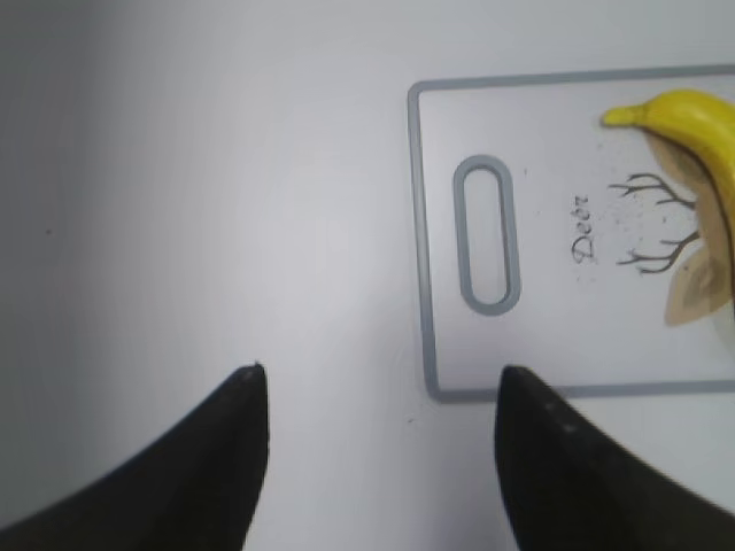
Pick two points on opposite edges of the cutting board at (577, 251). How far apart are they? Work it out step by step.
Physical size ≈ 21.9 cm
Opposite edges: (571, 74), (583, 395)
Size in pixels = √((583 − 571)² + (395 − 74)²) = 321 px
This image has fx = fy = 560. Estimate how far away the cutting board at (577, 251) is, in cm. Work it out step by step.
Distance = focal length × physical size / size in pixels = 560 × 21.9 / 321 = 38.2 cm
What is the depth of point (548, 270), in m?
0.383
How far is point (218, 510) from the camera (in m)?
0.091
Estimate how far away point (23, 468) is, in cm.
38.8
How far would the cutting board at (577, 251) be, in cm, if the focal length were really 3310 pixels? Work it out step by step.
Distance = focal length × physical size / size in pixels = 3310 × 21.9 / 321 = 225.8 cm
